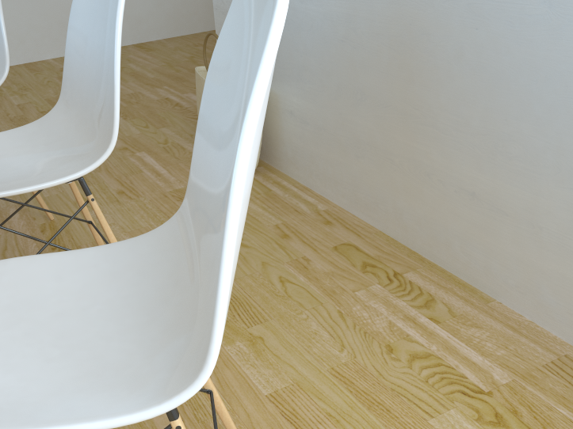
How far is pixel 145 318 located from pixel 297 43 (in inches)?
58.2

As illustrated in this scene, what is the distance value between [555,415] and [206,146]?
2.89ft

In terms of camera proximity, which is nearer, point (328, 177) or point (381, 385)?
point (381, 385)

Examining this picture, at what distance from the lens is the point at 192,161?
1040 millimetres

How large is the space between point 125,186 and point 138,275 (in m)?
1.56

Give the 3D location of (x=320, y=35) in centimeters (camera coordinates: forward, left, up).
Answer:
(210, -10, 54)

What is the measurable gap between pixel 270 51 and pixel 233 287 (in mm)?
1255

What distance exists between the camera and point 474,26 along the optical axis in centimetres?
156

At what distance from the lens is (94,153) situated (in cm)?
144

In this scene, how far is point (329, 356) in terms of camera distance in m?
1.57

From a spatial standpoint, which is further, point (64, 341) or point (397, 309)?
point (397, 309)

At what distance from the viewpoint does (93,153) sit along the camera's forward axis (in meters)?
1.45

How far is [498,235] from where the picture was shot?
1.67 metres

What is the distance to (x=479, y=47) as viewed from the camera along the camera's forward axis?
5.14 ft

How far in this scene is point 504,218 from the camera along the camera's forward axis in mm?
1644

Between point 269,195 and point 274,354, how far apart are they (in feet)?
2.89

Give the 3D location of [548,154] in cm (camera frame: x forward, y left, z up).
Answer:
(148, -54, 12)

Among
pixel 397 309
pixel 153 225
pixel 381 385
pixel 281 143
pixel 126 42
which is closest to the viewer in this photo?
pixel 381 385

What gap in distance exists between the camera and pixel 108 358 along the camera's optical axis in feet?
2.82

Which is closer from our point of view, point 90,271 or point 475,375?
point 90,271

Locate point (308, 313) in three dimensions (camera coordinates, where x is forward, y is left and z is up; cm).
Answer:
(173, -5, -24)

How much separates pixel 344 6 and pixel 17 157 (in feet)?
3.21

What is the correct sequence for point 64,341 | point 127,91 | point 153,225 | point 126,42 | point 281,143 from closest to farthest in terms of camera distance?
point 64,341 < point 153,225 < point 281,143 < point 127,91 < point 126,42
